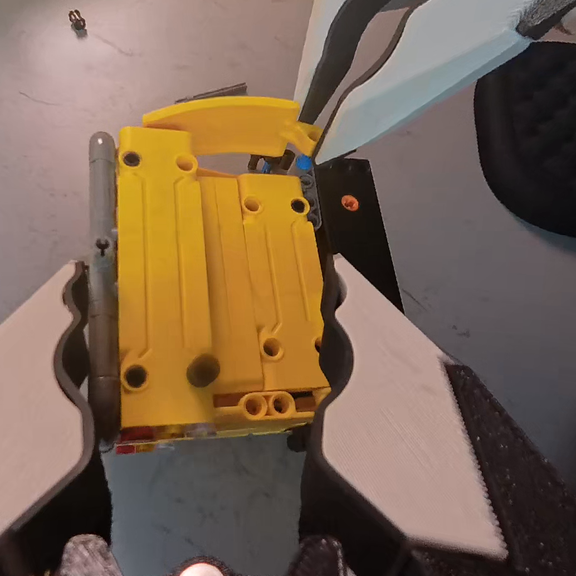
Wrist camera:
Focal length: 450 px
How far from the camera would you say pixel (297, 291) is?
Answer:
14.1 centimeters.
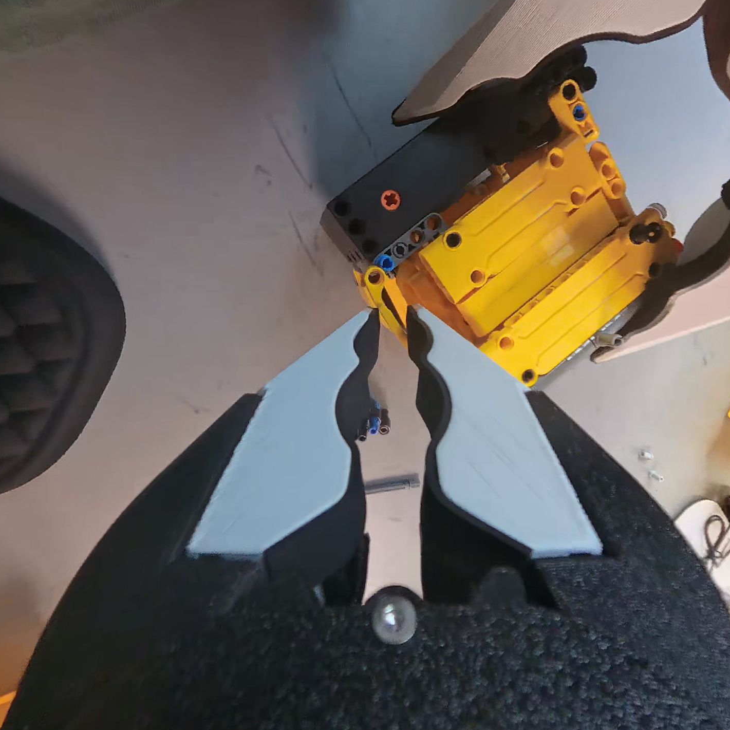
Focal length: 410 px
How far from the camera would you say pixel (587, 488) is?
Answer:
7.0 centimeters.
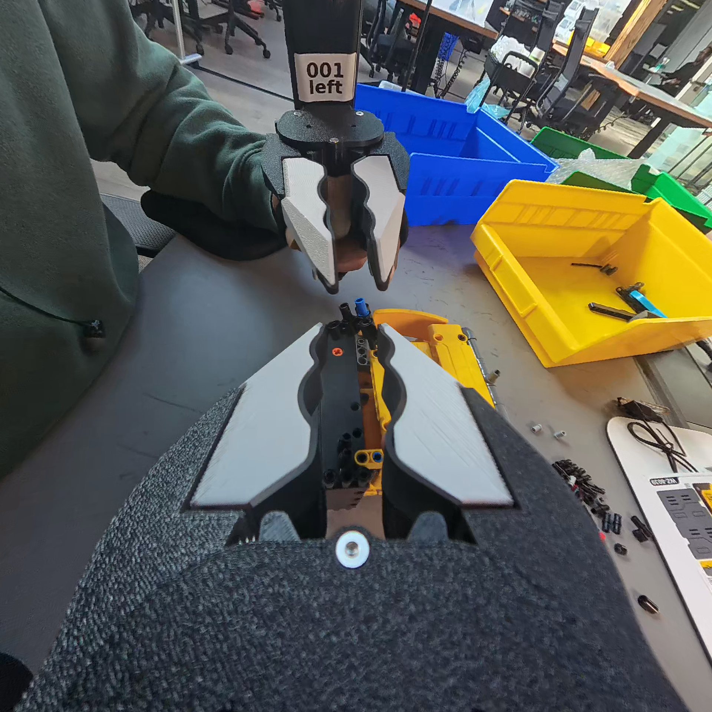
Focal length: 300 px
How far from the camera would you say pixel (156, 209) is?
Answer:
32.3 centimeters.
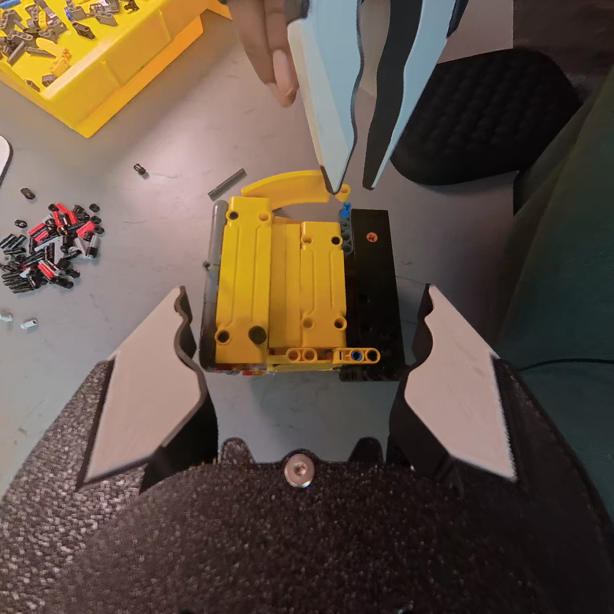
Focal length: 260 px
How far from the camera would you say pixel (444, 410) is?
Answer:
6.8 centimeters.
